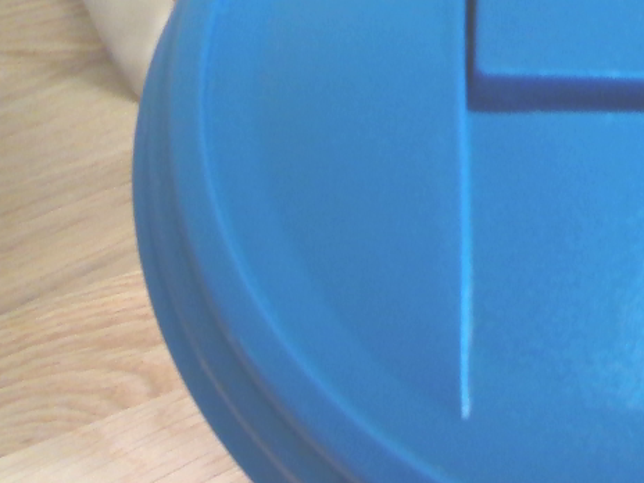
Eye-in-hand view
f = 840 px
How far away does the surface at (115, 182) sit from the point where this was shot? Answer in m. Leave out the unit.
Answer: 0.325
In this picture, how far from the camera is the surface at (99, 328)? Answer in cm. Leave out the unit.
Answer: 30.5
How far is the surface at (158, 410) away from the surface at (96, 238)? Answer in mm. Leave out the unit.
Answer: 70
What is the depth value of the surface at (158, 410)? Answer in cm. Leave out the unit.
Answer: 29.6
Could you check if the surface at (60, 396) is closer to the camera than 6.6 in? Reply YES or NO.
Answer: NO
